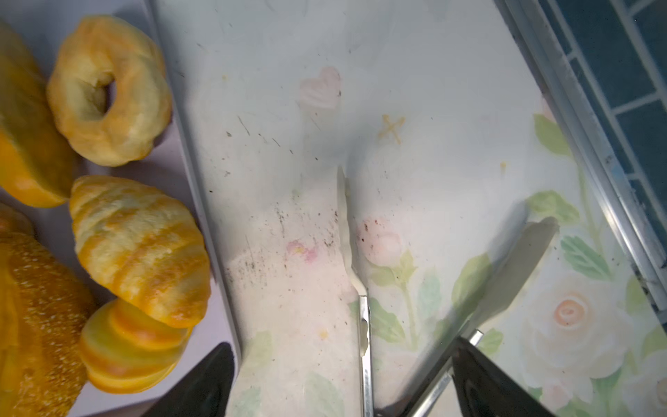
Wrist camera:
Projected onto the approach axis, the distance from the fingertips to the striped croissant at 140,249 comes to 0.069 metres.
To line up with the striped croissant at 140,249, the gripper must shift left.
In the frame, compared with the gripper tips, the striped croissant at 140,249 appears higher.
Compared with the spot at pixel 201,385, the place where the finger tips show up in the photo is higher.
